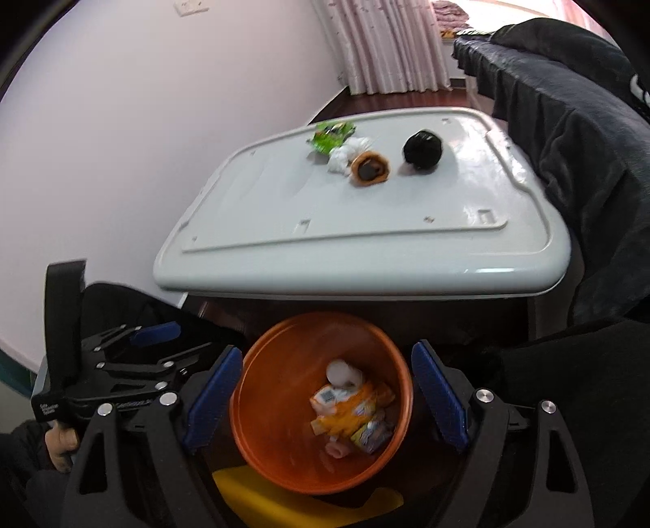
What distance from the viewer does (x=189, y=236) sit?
41.4cm

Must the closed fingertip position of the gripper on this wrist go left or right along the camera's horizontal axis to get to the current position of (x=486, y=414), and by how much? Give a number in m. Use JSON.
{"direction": "right", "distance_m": 0.051}

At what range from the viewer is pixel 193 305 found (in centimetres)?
77.6

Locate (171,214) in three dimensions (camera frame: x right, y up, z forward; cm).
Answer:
(-50.0, 21.6, 66.8)

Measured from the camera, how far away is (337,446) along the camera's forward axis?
0.399 m

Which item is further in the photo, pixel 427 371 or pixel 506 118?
pixel 506 118

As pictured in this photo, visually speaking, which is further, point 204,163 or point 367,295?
point 204,163

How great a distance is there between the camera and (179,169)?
0.655 metres

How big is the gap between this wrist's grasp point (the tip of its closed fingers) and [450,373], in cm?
6.5

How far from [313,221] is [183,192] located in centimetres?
63.2

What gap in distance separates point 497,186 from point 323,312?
0.293 metres

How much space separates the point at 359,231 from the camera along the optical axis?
0.924ft

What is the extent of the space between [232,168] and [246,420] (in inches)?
21.58

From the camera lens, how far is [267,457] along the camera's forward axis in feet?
0.897

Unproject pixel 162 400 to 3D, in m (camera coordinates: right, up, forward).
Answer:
(-0.057, -0.041, 0.066)

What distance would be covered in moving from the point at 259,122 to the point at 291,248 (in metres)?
0.971

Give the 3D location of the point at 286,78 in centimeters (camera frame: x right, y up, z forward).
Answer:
(-22.5, 111.0, 101.1)

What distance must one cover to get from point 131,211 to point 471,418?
0.808m

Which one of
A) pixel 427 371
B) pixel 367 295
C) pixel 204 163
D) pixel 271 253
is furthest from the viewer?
pixel 204 163

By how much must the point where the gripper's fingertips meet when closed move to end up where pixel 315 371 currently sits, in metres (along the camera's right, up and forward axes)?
(-0.025, -0.136, 0.331)

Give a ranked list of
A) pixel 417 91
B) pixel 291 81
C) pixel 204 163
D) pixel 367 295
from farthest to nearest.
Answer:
pixel 417 91, pixel 291 81, pixel 204 163, pixel 367 295

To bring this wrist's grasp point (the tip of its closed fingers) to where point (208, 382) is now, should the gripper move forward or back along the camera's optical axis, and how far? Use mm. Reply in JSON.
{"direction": "back", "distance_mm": 48}

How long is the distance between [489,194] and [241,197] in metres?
0.408

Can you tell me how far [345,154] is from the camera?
357 mm

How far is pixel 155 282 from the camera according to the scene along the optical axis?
381 millimetres

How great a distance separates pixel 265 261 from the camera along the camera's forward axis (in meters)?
0.303
